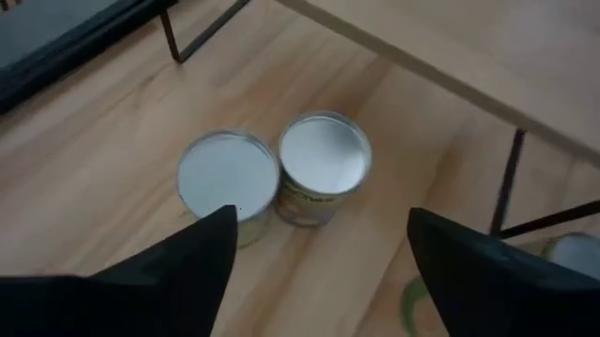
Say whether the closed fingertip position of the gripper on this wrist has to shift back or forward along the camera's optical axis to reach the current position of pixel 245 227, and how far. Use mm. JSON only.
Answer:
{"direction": "forward", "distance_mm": 101}

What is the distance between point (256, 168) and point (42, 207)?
210 mm

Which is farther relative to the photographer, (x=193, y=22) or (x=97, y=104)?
(x=193, y=22)

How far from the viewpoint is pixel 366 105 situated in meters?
0.363

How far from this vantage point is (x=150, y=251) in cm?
6.9

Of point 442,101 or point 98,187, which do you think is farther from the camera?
point 442,101

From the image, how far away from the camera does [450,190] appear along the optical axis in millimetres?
330

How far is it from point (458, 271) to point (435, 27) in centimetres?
19.6

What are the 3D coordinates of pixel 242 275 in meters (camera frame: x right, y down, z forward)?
(-0.052, 0.092, 0.266)

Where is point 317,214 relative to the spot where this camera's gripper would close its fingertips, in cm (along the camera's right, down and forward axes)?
(0.3, 1.7, 14.4)

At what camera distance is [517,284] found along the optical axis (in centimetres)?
6.1

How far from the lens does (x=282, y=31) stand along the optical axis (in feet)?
1.299

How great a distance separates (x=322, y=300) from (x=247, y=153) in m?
0.148

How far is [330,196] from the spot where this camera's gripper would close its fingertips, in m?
0.103

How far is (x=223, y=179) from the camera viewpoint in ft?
0.665

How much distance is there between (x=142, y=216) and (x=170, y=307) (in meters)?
0.245

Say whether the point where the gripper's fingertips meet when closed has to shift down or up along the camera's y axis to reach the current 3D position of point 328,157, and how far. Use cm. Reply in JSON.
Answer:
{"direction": "up", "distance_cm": 2.9}

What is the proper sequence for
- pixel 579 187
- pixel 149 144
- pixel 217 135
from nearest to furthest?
pixel 217 135
pixel 149 144
pixel 579 187

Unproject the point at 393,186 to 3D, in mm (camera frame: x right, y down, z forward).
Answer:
(97, 16, 322)

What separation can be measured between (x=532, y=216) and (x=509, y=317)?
33.9 cm

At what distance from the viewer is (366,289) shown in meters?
0.275

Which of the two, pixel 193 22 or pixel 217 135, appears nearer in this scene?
pixel 217 135

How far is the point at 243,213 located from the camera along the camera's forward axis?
0.195m

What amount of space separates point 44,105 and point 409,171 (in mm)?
389

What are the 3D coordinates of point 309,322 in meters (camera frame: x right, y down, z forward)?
(0.007, 0.129, 0.257)

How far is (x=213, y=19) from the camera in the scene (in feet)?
1.276

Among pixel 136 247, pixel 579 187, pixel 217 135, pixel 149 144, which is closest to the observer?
pixel 217 135
